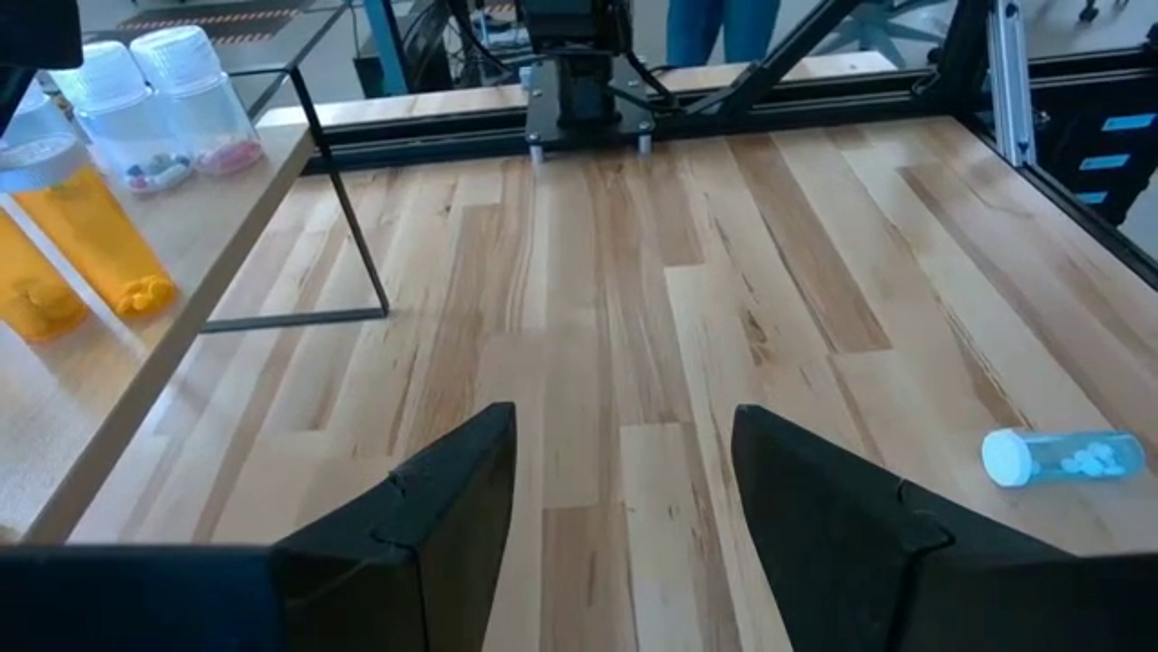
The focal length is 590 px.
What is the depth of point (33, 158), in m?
0.178
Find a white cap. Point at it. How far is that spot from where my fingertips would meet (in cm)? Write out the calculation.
Where the fingertips would meet: pixel (637, 433), depth: about 11.0 cm
White cap: pixel (102, 87), depth: about 25.8 cm
Ahead = object depth - fingertip depth = 25.8 - 11.0 = 14.8 cm
Right of the fingertips: about -22.4 cm
Down from the fingertips: about -12.7 cm
Distance = sqrt(ahead^2 + right^2 + down^2) = sqrt(14.8^2 + (-22.4)^2 + (-12.7)^2) = 29.7 cm
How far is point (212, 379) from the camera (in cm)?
39.4
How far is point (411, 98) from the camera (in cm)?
69.8
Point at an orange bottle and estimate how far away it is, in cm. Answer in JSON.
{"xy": [49, 178], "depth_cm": 17.9}
